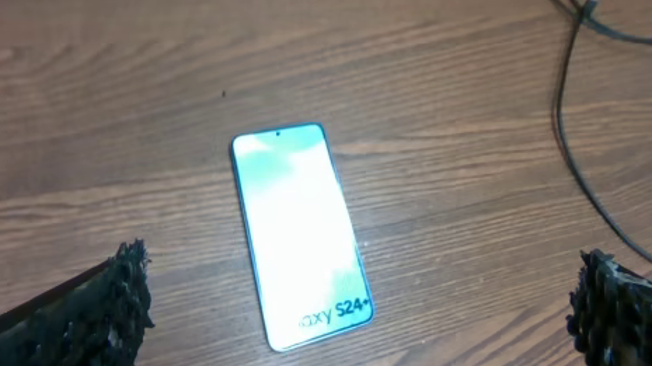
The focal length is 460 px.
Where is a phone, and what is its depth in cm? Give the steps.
Location: (314, 293)
Edges: (277, 129), (324, 337)
Apparent size = sqrt((324 - 277)^2 + (337 - 129)^2) = 213 px
Actual size ≈ 15.7 cm
Depth = focal length * actual size / apparent size = 460 * 15.7 / 213 = 33.9 cm
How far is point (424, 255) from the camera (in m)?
0.36
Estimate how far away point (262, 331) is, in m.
0.31
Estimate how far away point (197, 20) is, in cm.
40.2
